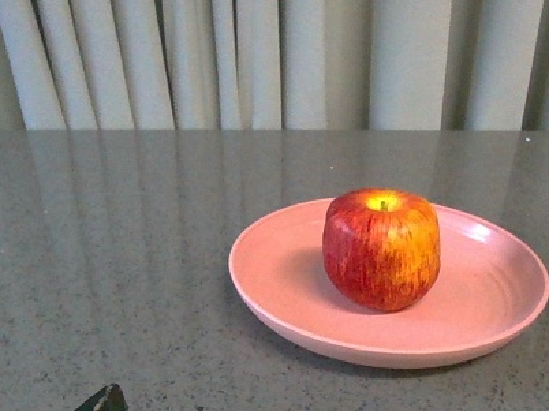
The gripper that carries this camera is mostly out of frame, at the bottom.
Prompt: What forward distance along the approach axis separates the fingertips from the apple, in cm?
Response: About 18.9 centimetres.

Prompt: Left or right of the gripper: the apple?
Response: Right.

